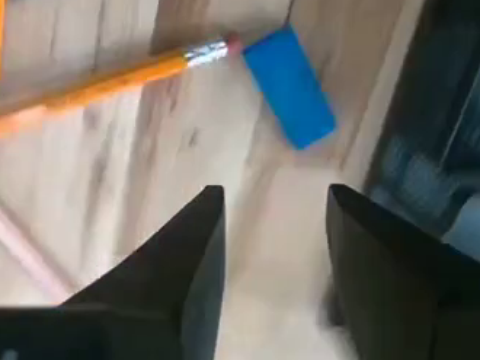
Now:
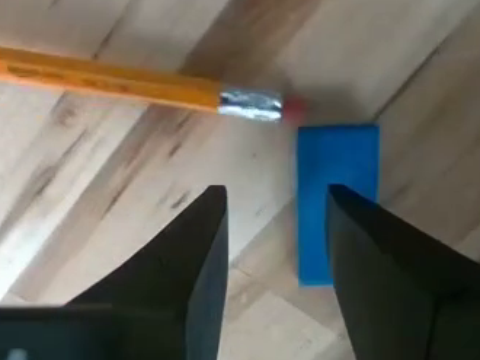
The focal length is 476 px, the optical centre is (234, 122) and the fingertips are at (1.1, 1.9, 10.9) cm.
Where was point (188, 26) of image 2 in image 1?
[141, 25]
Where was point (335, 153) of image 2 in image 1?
[273, 57]
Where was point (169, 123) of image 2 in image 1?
[161, 89]
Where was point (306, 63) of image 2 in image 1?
[226, 9]
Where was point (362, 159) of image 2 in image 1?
[292, 54]
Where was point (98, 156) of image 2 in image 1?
[126, 135]
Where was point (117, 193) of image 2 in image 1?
[149, 154]
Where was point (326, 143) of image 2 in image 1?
[264, 53]
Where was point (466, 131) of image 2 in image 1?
[347, 0]
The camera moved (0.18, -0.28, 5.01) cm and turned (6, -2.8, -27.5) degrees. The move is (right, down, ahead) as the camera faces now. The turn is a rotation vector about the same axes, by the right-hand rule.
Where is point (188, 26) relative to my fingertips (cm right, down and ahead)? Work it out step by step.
In image 1: (141, 25)
Lens distortion: small
With the camera's turn undone = (141, 25) rotated by (-6, 2.8, 27.5) degrees = (208, 49)
Disparity in y = 49 - 26 = 23 px
Pixels from centre = 49 - 122 = -73 px
Depth = (focal length * move down - pixels from centre * move ahead) / disparity = (476 * (-0.28) - (-73) * 5.01) / 23 = (-133.28 - (-365.73)) / 23 = 232.45 / 23 = 10.1 cm
Right of the camera = (x - centre x) * depth / focal length = (188 - 234) * 10.1 / 476 = -1.0 cm
Down from the camera = (y - centre y) * depth / focal length = (26 - 122) * 10.1 / 476 = -2.0 cm
From the fingertips = (right, down, depth) - fingertips = (-1.0, -2.0, 10.1) - (1.1, 1.9, 10.9) = (-2.1, -3.9, -0.8) cm
Between the fingers? no
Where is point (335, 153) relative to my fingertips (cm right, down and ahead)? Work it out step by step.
In image 1: (273, 57)
Lens distortion: small
With the camera's turn undone = (273, 57) rotated by (-6, 2.8, 27.5) degrees = (309, 136)
Disparity in x = 309 - 335 = -26 px
Pixels from centre = 309 - 234 = 75 px
Depth = (focal length * move right - pixels from centre * move ahead) / disparity = (476 * 0.18 - 75 * 5.01) / (-26) = (85.68 - 375.75) / (-26) = -290.07 / (-26) = 11.2 cm
Right of the camera = (x - centre x) * depth / focal length = (335 - 234) * 11.2 / 476 = 2.4 cm
Down from the camera = (y - centre y) * depth / focal length = (153 - 122) * 11.2 / 476 = 0.7 cm
From the fingertips = (right, down, depth) - fingertips = (2.4, 0.7, 11.2) - (1.1, 1.9, 10.9) = (1.3, -1.2, 0.3) cm
Between the fingers? maybe
